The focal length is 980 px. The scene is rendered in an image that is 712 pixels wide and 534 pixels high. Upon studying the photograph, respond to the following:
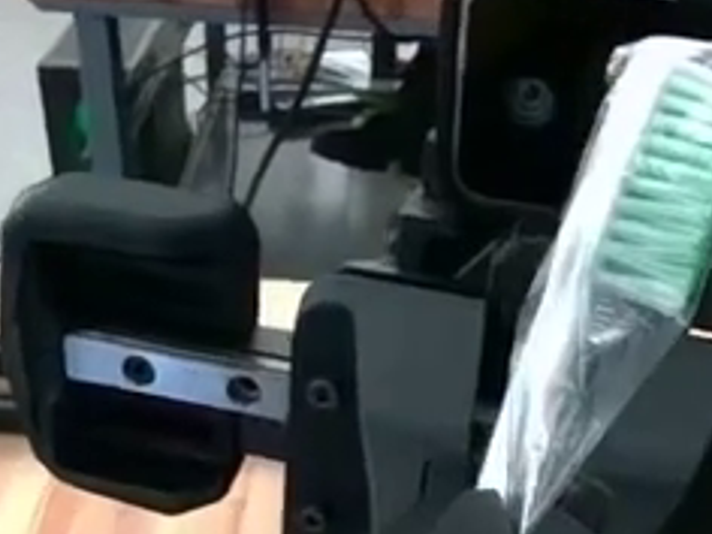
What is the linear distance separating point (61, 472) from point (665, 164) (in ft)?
0.426

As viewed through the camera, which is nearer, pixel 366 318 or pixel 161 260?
pixel 366 318

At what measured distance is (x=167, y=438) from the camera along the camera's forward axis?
0.645 feet

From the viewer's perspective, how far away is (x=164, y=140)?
231.9 centimetres

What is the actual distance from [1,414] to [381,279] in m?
0.494

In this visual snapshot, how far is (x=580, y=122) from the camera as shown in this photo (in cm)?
16.9

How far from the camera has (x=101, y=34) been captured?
74.53 inches

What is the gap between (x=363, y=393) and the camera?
146mm

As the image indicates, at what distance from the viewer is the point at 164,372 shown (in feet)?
0.600

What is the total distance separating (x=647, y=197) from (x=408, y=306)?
0.048 meters

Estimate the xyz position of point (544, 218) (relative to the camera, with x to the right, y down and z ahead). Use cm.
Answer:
(3.5, -0.9, 17.9)

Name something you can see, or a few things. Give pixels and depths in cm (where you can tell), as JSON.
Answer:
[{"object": "clear wrapper", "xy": [607, 288]}, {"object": "narrow stretch", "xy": [508, 475], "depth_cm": 10.3}]

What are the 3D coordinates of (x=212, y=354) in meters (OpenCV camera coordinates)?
(-0.026, 0.017, 0.184)

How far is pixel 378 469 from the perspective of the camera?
0.138 metres

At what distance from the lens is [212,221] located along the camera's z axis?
0.175 metres

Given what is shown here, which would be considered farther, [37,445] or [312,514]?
[37,445]

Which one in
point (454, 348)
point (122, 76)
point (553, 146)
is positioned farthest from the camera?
point (122, 76)

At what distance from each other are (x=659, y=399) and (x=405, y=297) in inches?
1.68
